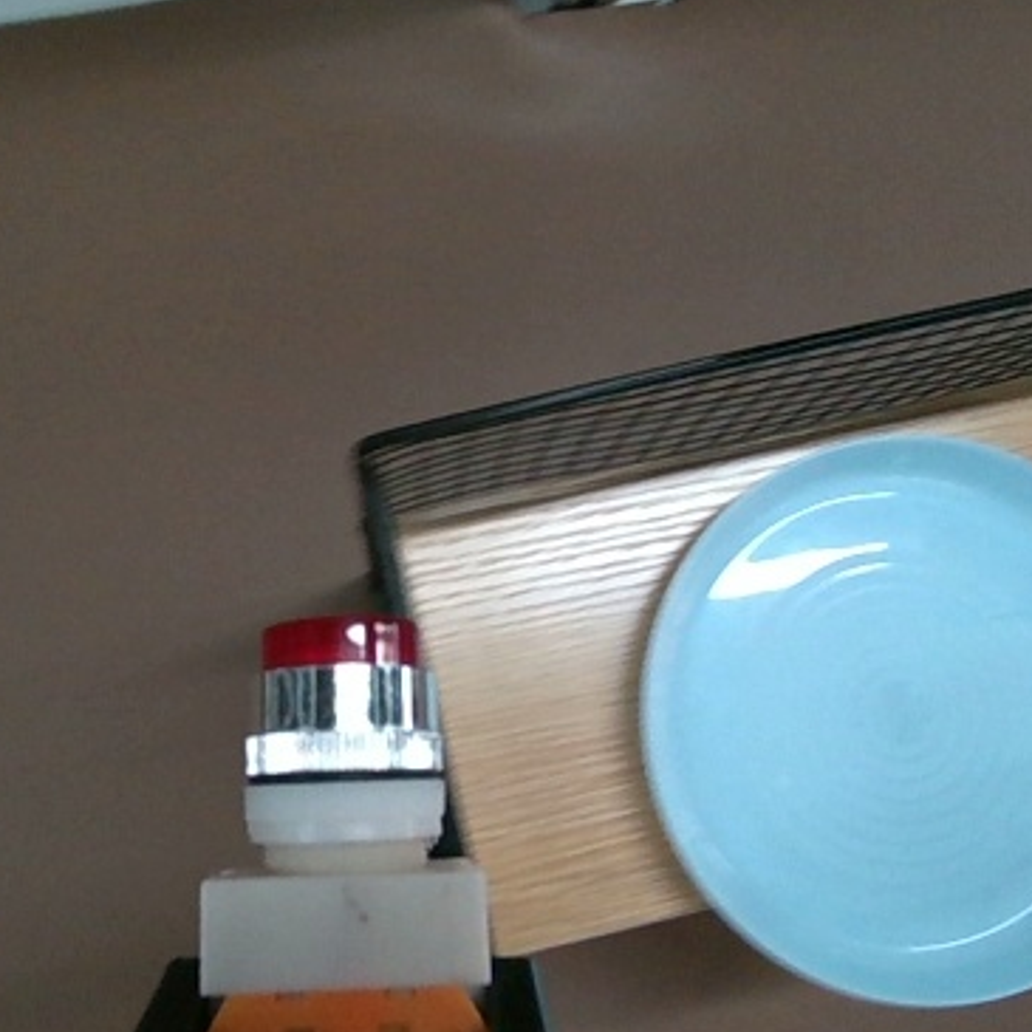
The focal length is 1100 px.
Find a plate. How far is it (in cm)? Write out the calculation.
Location: (925, 722)
Edges: (921, 436), (921, 1005)
Size in pixels = 1005 - 436 = 569 px
Physical size ≈ 19.3 cm
Distance from the camera = focal length * physical size / size in pixels = 1100 * 19.3 / 569 = 37.3 cm
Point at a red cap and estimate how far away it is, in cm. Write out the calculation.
Location: (360, 637)
Edges: (263, 642), (416, 639)
Size in pixels = sqrt((416 - 263)^2 + (642 - 639)^2) = 153 px
Physical size ≈ 2.2 cm
Distance from the camera = focal length * physical size / size in pixels = 1100 * 2.2 / 153 = 15.8 cm
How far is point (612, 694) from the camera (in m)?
0.39
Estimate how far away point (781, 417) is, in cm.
37.0
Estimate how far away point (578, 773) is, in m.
0.39
